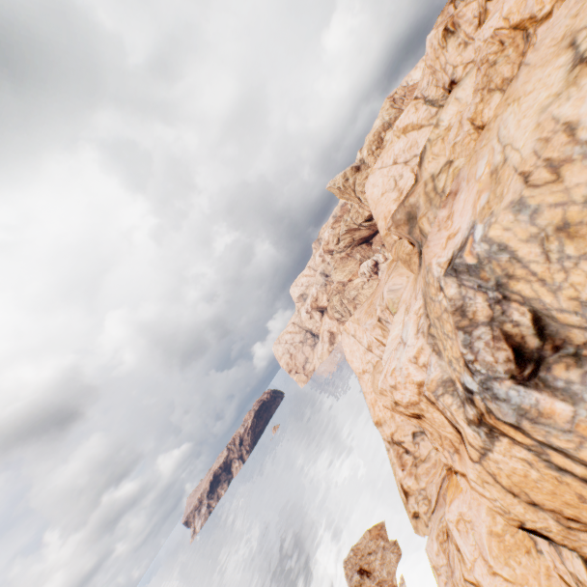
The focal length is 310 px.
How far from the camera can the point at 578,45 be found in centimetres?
721

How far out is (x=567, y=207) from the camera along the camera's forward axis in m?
6.65

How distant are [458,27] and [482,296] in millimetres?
24037

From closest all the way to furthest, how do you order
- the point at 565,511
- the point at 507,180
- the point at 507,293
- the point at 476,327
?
the point at 507,180 → the point at 507,293 → the point at 476,327 → the point at 565,511

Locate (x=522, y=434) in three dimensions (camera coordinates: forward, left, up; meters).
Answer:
(9.34, -7.01, -4.28)

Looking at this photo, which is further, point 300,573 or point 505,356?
point 300,573

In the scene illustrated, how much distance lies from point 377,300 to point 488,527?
20.3m

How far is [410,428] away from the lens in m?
39.0

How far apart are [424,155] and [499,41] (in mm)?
7164

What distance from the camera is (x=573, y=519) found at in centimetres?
1100

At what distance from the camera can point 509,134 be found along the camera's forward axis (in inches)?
337

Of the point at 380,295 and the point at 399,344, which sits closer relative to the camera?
the point at 399,344

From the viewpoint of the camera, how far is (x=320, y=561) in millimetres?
50540

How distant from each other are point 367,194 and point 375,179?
1968mm

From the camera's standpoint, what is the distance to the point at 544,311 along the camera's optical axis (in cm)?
848

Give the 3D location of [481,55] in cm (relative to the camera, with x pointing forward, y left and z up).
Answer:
(1785, -1115, 1402)

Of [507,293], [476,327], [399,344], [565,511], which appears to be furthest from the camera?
[399,344]

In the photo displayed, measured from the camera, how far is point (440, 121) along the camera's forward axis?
802 inches

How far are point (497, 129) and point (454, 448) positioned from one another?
14312mm

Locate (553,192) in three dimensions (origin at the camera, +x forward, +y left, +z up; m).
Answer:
(6.76, -5.82, 2.25)

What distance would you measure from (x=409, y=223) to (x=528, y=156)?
1712 centimetres

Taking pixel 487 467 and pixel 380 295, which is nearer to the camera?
pixel 487 467

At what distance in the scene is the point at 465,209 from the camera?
9.97 m
